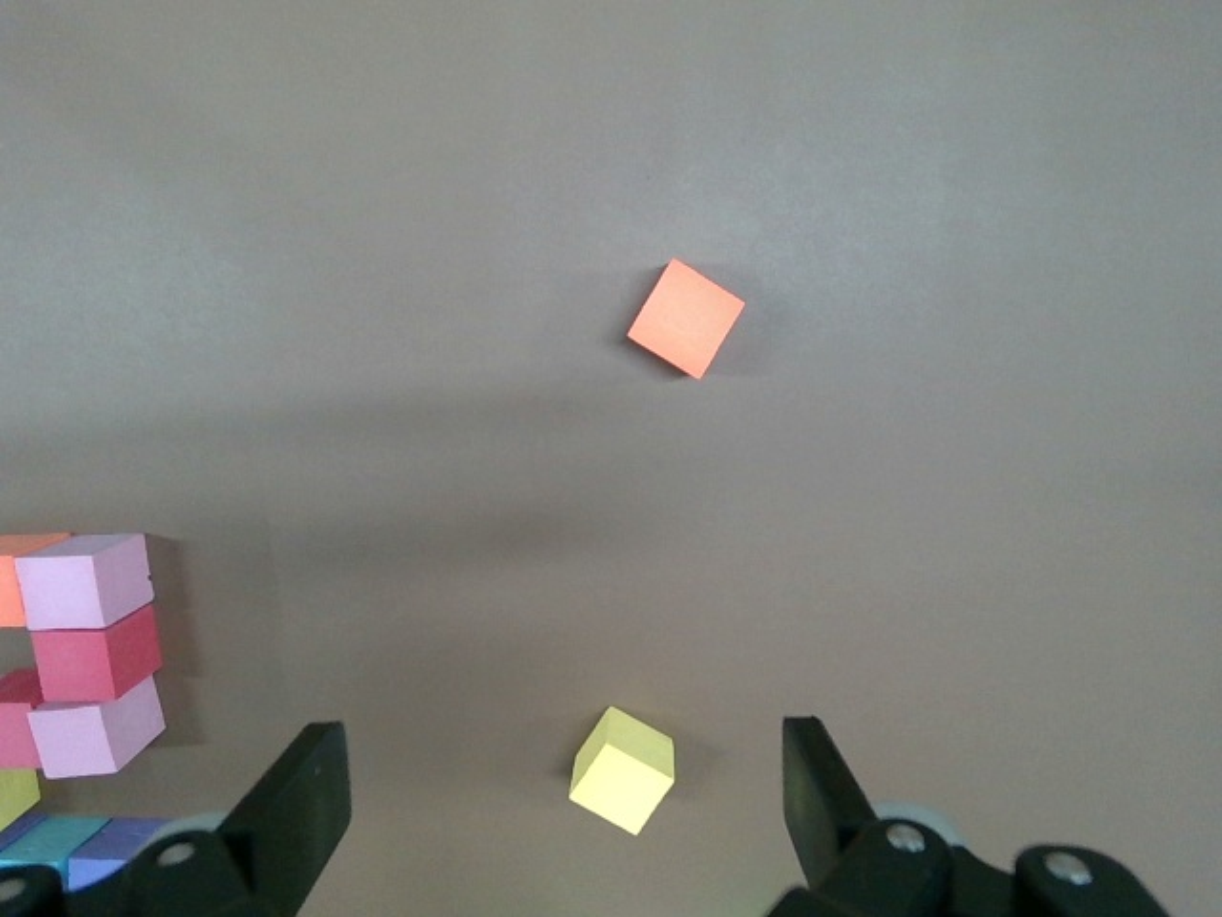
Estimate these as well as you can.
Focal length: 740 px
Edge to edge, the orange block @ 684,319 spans 2 inches.
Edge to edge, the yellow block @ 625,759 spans 3 inches.
